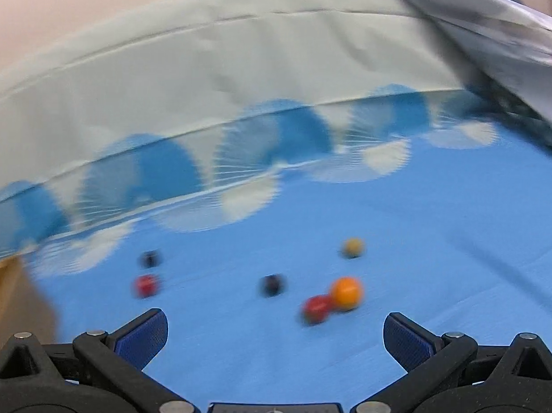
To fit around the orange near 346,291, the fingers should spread 0.037 m.
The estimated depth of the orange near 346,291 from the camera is 0.360 m.
